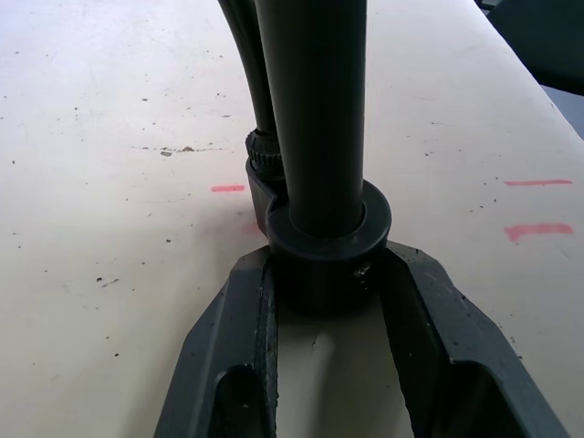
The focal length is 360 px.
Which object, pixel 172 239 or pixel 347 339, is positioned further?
pixel 172 239

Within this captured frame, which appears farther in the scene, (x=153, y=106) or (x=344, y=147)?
(x=153, y=106)

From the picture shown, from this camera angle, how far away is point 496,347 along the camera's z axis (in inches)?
2.37

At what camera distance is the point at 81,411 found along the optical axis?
0.268ft

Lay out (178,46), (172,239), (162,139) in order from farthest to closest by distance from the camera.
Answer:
(178,46) → (162,139) → (172,239)

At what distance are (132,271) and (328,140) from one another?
7.3 centimetres

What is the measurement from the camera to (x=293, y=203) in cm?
7.7

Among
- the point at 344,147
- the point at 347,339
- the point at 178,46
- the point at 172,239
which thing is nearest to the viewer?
the point at 344,147

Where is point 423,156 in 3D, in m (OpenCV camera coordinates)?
(0.048, -0.023, 0.132)

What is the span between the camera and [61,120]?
0.504 ft

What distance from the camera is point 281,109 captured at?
62mm

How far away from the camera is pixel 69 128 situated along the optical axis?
0.493 feet

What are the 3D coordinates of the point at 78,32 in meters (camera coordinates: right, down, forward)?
(-0.124, -0.109, 0.204)

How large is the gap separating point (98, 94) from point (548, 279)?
190mm

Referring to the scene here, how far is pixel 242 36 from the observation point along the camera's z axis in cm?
6.9

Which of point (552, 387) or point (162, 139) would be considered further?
point (162, 139)

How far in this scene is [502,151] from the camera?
0.433ft

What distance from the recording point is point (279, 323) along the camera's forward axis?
0.306ft

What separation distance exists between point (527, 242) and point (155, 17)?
224mm

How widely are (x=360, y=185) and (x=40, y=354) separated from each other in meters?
0.09

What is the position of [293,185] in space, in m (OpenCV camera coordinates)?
(0.000, -0.007, 0.073)

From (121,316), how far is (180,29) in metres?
0.17
